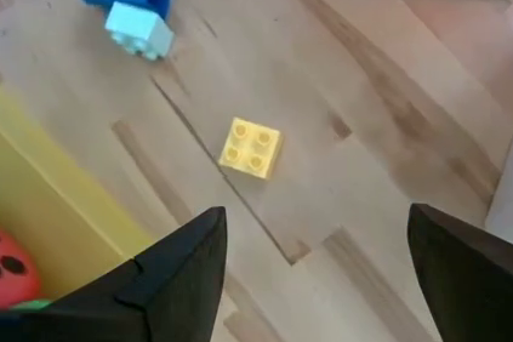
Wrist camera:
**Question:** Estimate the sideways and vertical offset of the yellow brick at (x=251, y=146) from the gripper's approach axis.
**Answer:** Shift 3.4 cm left and 2.4 cm down.

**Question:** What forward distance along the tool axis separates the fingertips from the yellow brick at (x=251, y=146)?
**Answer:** It's 14.3 cm.

